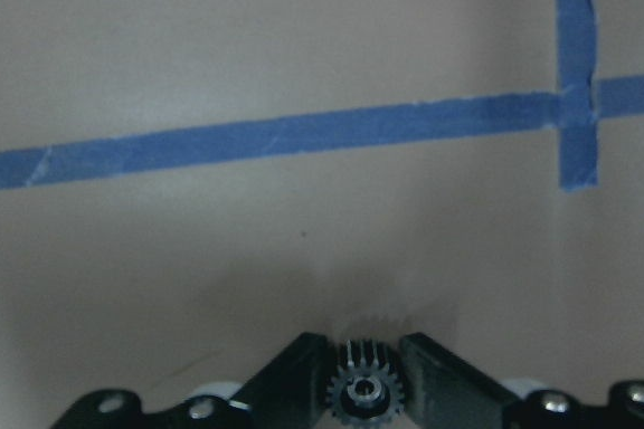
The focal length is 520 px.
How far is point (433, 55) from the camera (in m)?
0.129
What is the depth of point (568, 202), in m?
0.136
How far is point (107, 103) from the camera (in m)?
0.132
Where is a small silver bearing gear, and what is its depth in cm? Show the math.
Pixel: (365, 392)
Edge pixels: (330, 383), (401, 383)
Size in the image = 401 − 330 = 71 px
True size ≈ 1.9 cm
Depth = focal length × true size / size in the image = 520 × 1.9 / 71 = 13.9 cm
